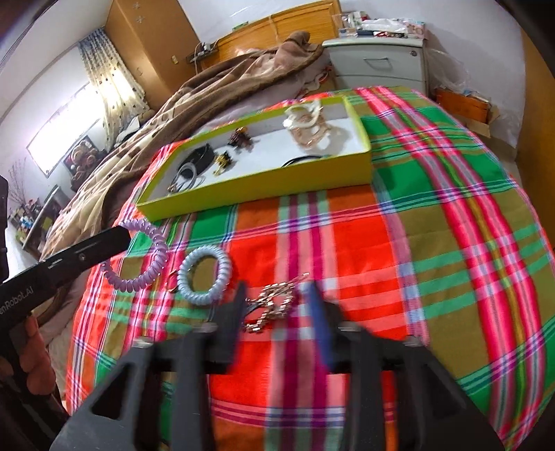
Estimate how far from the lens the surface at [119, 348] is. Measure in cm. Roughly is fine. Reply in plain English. Depth: 15 cm.
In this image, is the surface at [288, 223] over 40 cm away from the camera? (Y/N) N
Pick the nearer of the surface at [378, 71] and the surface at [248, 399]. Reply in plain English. The surface at [248, 399] sits closer.
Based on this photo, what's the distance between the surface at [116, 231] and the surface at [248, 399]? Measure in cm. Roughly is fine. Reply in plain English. They're about 13 cm apart.
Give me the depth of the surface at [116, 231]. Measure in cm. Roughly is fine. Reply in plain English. Maybe 11 cm.
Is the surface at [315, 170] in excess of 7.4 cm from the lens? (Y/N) Y
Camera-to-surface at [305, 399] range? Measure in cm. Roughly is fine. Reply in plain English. I'd say 9 cm.
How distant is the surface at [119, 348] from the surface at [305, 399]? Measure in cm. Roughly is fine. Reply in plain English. Close to 19 cm.
